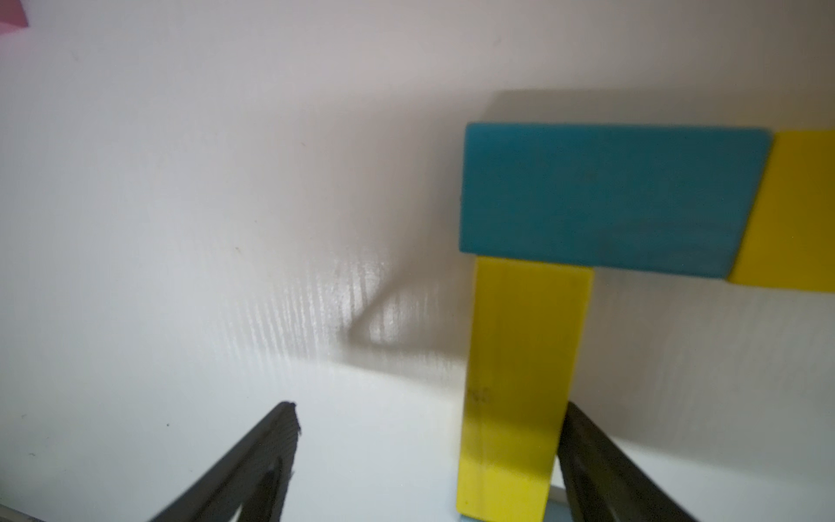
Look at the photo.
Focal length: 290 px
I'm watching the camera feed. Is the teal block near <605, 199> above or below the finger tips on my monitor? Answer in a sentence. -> The teal block near <605, 199> appears above the finger tips in the camera image.
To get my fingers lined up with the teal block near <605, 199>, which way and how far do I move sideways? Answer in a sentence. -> Laterally, the teal block near <605, 199> lies away from the gripper tips by 4 cm to the right.
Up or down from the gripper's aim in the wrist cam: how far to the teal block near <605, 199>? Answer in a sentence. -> Looking through the wrist camera, the vertical separation between the gripper's forward line and the teal block near <605, 199> is 7 cm up.
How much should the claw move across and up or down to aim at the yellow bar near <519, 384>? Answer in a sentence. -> The alignment correction needed for the yellow bar near <519, 384> in the tool frame is 3 cm to the right and 2 cm up.
